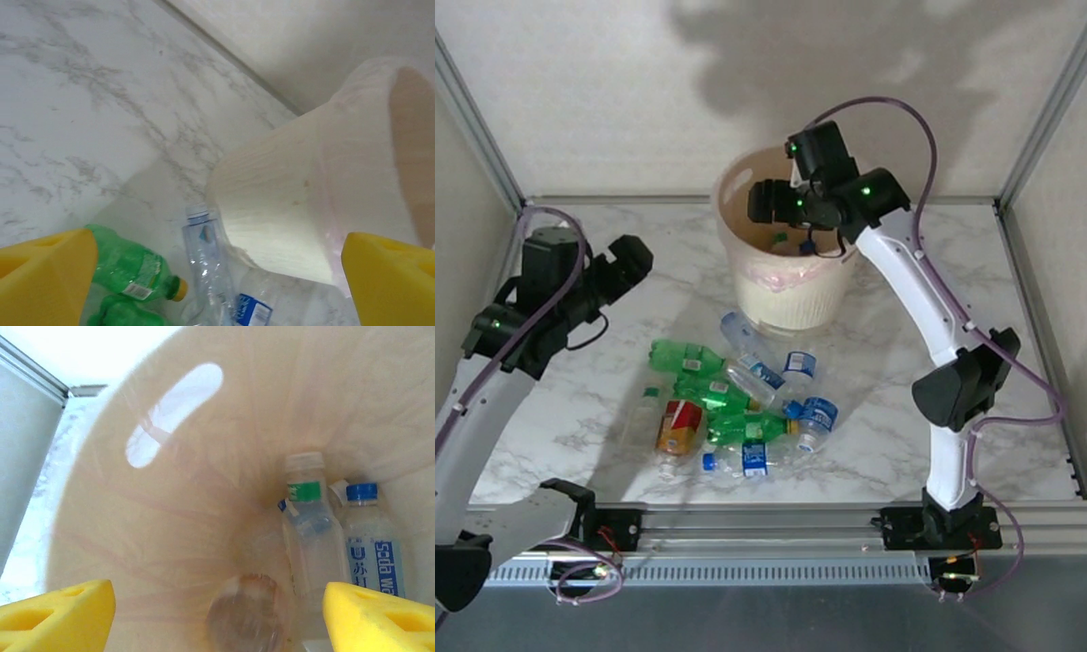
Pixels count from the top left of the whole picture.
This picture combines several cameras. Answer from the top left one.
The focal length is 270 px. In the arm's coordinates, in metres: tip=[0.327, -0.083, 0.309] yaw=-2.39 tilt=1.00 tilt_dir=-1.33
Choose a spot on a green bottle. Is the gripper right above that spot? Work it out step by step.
Green bottle: at (128, 268)
Going straight down, the gripper lands at: (70, 243)
Offset right in the picture ≈ 0.054 m
Offset up in the picture ≈ -0.026 m
Picture right, in the arm's axes = (cos(yaw), sin(yaw)) = (cos(-2.39), sin(-2.39)) = (-0.731, -0.683)
Picture up, in the arm's axes = (-sin(yaw), cos(yaw)) = (0.683, -0.731)
Move = offset right × picture right + offset up × picture up = 0.054 × (-0.731, -0.683) + (-0.026) × (0.683, -0.731) = (-0.057, -0.018) m
New position = tip + move = (0.327, -0.083) + (-0.057, -0.018) = (0.270, -0.101) m
Distance to move = √((-0.057)² + (-0.018)²) = 0.060 m
Lined up (within 0.02 m)? 0.060 ≥ 0.02, so no
